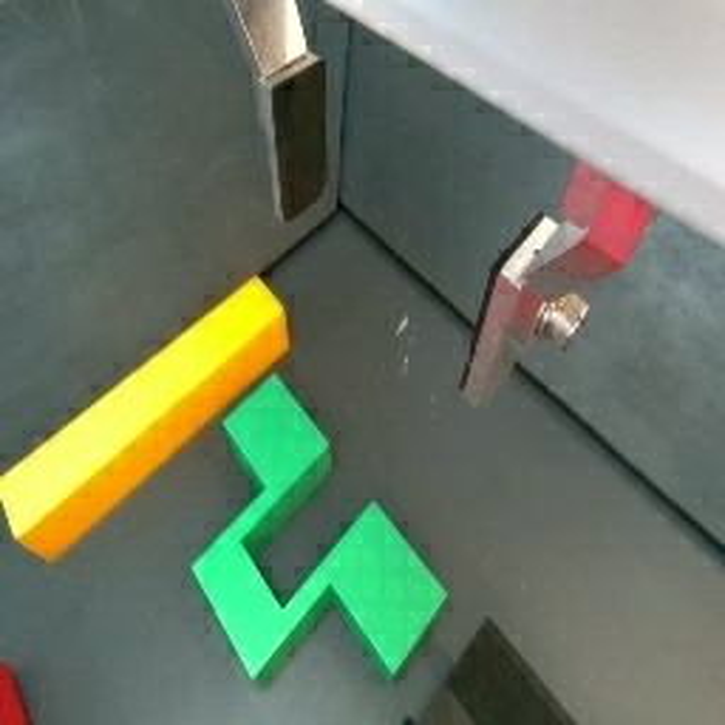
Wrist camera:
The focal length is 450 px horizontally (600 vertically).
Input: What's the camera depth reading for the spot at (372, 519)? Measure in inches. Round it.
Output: 11
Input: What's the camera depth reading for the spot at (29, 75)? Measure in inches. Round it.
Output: 11
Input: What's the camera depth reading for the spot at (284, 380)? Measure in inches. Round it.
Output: 14
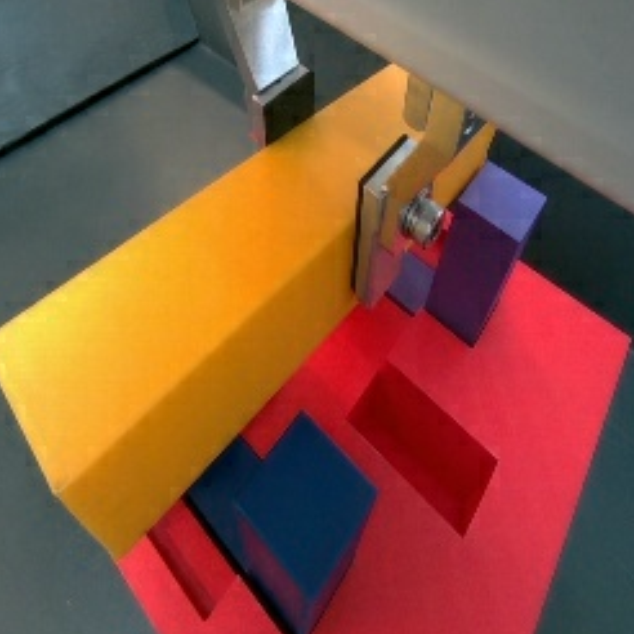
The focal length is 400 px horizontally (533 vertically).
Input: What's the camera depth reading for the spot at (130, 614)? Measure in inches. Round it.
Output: 8
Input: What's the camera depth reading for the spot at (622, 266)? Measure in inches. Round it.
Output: 11
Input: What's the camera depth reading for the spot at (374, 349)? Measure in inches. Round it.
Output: 9
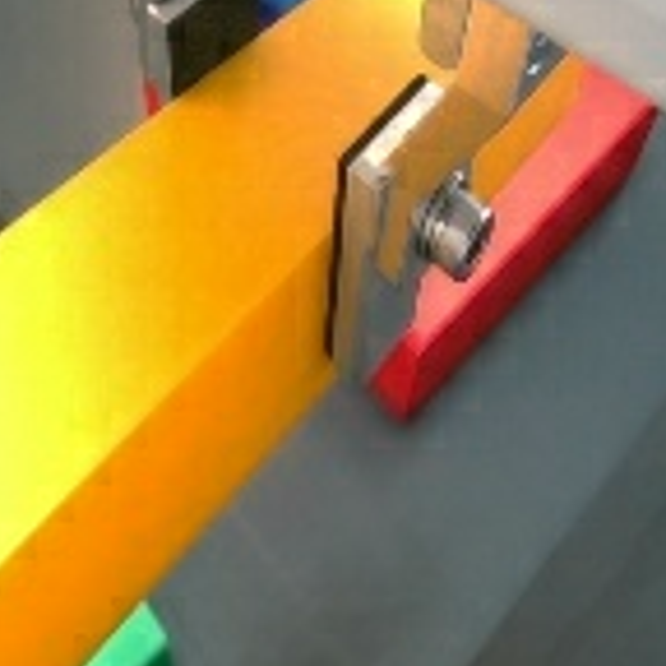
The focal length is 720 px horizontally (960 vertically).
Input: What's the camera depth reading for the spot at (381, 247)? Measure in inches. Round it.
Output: 5
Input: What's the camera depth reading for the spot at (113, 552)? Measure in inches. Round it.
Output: 5
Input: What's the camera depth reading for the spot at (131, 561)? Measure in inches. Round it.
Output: 5
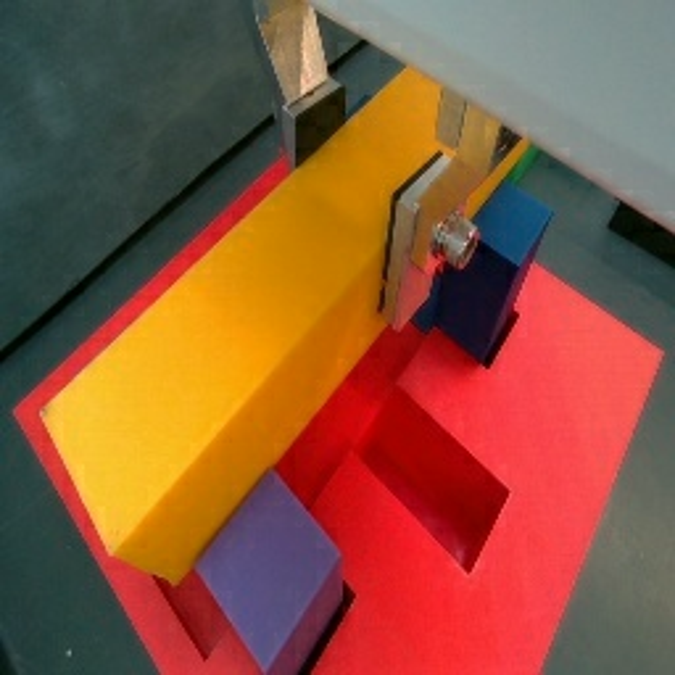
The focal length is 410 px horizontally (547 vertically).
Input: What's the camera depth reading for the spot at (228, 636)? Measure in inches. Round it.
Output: 6
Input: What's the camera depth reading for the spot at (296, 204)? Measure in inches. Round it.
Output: 5
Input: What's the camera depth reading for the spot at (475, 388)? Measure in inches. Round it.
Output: 8
